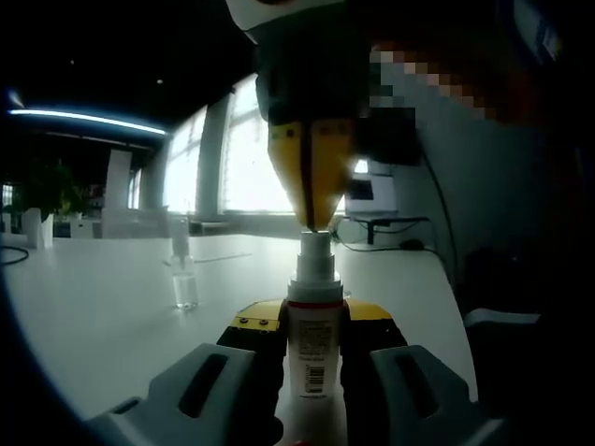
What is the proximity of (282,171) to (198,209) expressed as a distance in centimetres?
278.8

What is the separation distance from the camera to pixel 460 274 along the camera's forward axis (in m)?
0.747

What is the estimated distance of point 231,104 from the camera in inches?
87.26

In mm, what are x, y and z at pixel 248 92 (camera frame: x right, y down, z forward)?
(-619, -1641, 2063)

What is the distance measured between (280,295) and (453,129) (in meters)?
1.181

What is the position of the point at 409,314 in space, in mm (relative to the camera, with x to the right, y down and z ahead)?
(141, 117, 204)

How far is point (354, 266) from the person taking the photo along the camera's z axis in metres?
0.483

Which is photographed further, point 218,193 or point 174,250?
point 218,193

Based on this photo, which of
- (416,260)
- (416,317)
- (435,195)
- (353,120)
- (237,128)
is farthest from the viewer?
(237,128)

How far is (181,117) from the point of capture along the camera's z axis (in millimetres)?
2878

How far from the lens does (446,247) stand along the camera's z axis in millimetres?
830

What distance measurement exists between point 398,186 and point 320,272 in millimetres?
1101

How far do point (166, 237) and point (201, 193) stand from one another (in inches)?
64.93

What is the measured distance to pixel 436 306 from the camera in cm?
20.7

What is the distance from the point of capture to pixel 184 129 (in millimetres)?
2930

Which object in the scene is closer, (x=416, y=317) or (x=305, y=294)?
(x=305, y=294)

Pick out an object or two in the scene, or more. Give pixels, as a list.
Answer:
- broad white worktop [112, 307]

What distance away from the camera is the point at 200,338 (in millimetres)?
161
